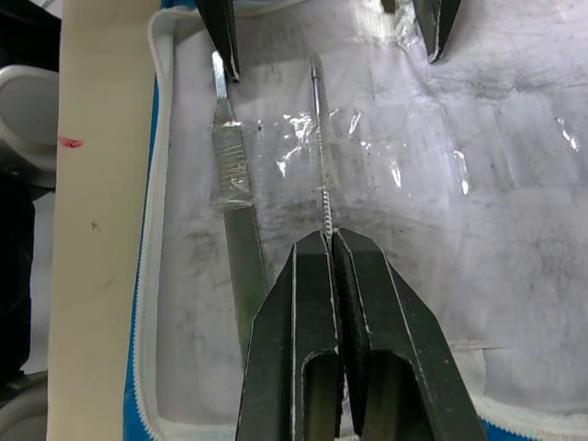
Looking through the camera, the spot at (77,209) is about 13.2 cm away.
Looking through the camera, the scalpel seen at (231,197) is about 12.3 cm away.
Looking through the camera, the thin probe seen at (326,208) is about 11.8 cm away.
Looking through the camera, the spot at (501,77) is about 12.9 cm away.
Looking through the camera, the spot at (227,101) is about 13.3 cm away.
Looking through the camera, the spot at (457,219) is about 11.6 cm away.
